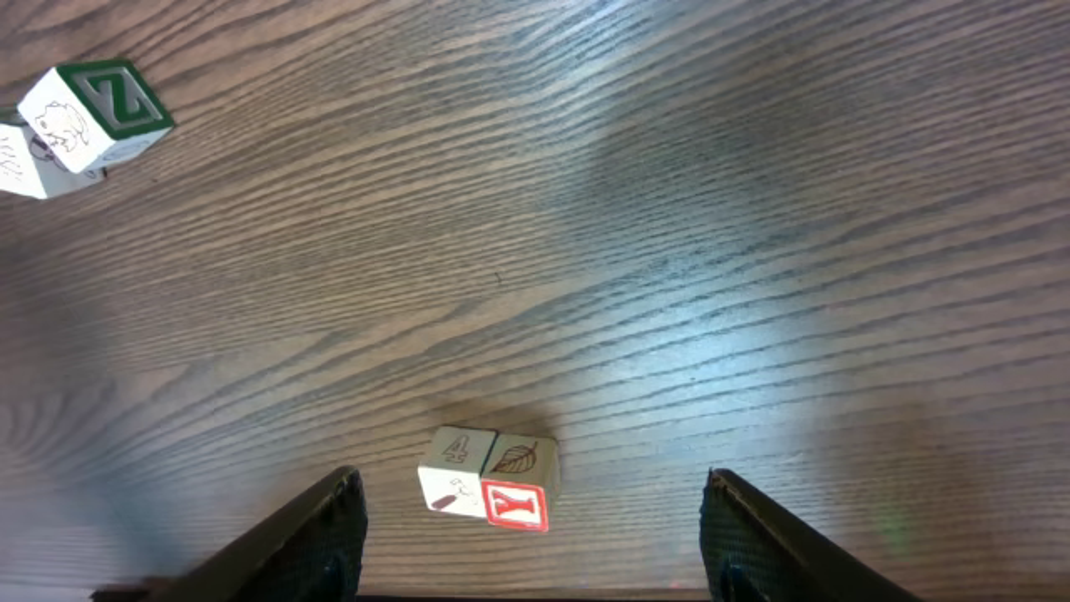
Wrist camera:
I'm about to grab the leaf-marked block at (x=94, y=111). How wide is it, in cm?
4.2cm
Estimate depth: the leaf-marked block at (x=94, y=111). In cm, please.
19.8cm
